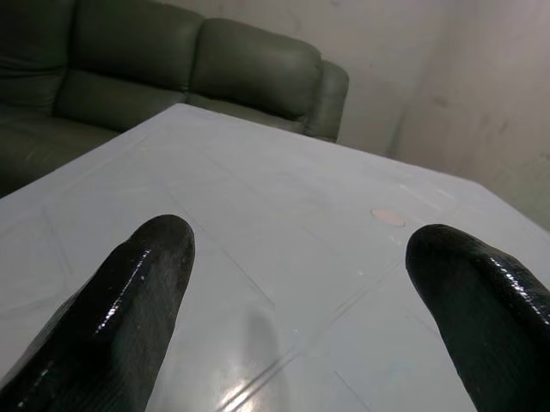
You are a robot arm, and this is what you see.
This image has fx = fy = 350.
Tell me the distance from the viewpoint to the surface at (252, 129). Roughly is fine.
About 733 millimeters.
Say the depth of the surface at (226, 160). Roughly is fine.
It's about 506 millimeters away.
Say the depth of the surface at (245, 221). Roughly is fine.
It's roughly 350 millimeters from the lens.
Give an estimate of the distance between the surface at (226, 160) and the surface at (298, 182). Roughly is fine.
They're about 110 millimeters apart.
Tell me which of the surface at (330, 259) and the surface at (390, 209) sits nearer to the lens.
Looks like the surface at (330, 259).
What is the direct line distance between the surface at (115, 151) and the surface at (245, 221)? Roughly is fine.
About 196 millimeters.
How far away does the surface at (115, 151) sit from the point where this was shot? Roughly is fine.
Depth: 418 millimeters.
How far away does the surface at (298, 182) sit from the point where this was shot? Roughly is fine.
Looks like 505 millimeters.
